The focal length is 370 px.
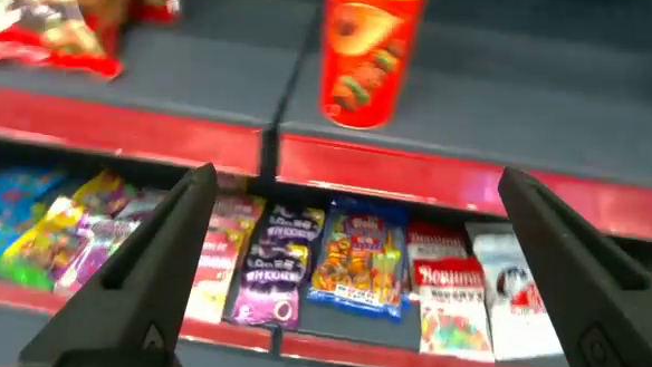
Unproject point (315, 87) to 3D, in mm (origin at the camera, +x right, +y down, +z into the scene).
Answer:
(-9, -90, 350)

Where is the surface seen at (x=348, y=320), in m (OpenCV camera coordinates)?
(0.039, 0.228, 0.600)

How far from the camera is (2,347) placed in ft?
2.868

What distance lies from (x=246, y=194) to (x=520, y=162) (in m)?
0.569

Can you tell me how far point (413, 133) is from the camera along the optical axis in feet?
1.011

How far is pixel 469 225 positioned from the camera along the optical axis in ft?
2.433

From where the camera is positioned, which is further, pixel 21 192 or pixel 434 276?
pixel 21 192

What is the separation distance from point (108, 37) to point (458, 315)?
0.610m

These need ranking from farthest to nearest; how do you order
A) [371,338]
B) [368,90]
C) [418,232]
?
[418,232] > [371,338] > [368,90]

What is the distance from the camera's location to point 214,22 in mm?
438

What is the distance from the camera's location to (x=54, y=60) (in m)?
0.339

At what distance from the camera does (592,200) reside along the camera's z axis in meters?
0.295

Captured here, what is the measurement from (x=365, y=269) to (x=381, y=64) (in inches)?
17.35

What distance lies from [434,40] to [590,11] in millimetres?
291

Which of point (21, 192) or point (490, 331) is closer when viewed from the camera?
point (490, 331)

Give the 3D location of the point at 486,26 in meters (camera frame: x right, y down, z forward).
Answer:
(0.218, -0.213, 0.499)

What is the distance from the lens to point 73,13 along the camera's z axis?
32.8cm

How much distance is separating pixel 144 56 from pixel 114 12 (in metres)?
0.057

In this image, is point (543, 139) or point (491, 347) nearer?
point (543, 139)

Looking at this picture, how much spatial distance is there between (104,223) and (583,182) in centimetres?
72.7

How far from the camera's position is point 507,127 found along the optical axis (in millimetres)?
332

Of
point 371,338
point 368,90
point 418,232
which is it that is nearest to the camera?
point 368,90

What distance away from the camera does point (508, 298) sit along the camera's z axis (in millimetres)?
618
